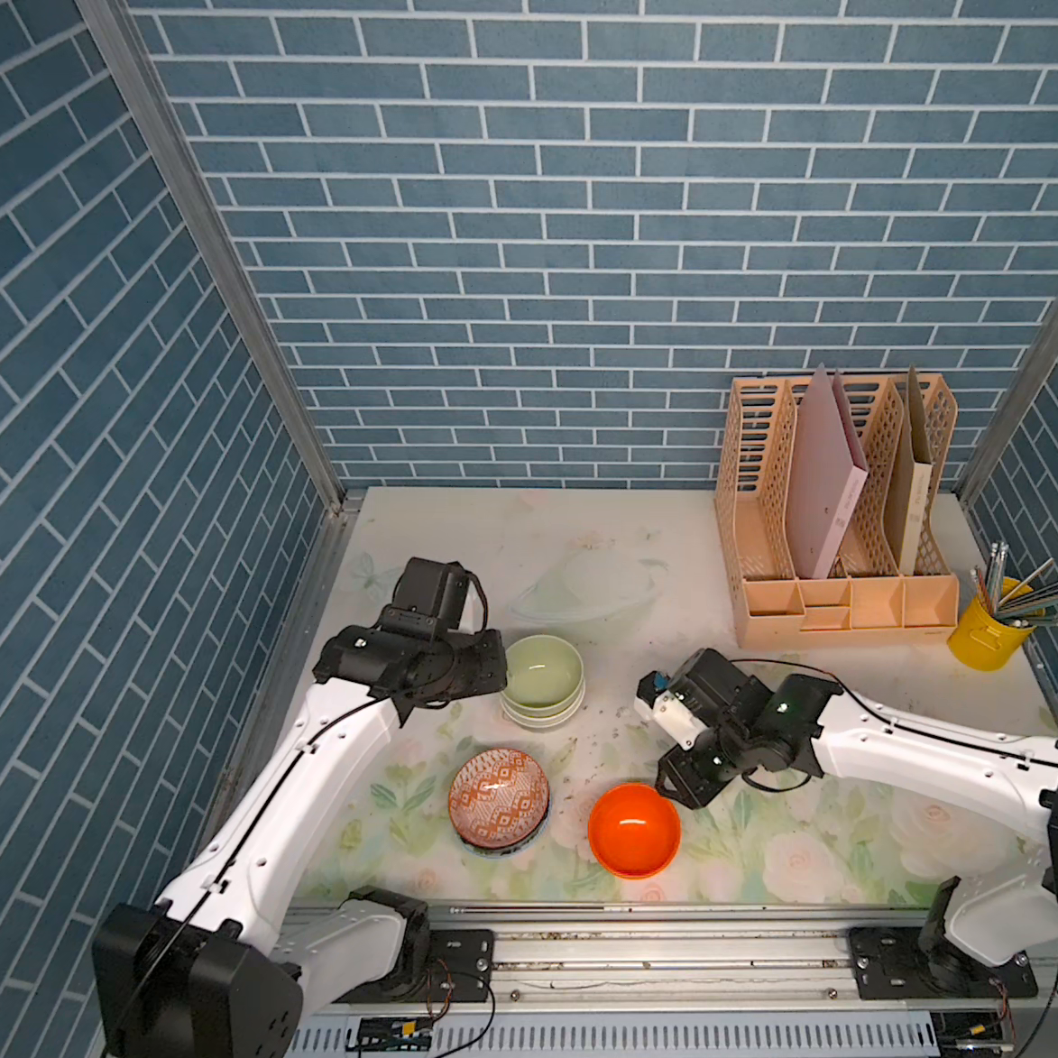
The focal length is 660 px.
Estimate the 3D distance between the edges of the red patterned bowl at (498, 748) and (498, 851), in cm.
12.0
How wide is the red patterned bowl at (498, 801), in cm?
12.5
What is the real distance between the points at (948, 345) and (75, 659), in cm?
120.6
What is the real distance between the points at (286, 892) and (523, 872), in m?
0.435
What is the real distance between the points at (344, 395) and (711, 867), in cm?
91.2
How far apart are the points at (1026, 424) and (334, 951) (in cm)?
119.8
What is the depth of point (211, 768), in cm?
90.3
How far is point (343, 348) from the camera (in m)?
1.036
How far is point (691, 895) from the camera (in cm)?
80.5
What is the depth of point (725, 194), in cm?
85.6
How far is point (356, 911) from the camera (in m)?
0.624
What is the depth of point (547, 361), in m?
1.055
